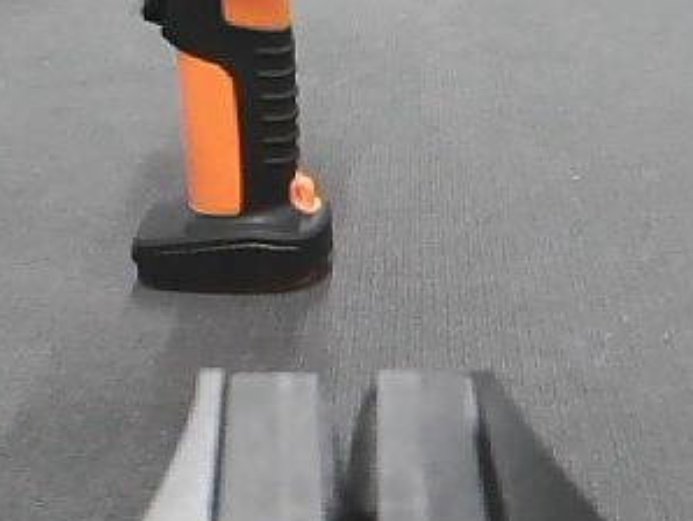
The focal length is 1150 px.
Operator: How far away does point (275, 136) sit from the point where this was shot?
Robot: 16.7 inches.
Operator: How far away does the upright scanner gun @ (212, 68) sit from the point where this was shot?
Robot: 16.1 inches.
Operator: How far away does point (680, 389) sit from the point where this was shot?
Robot: 14.9 inches.
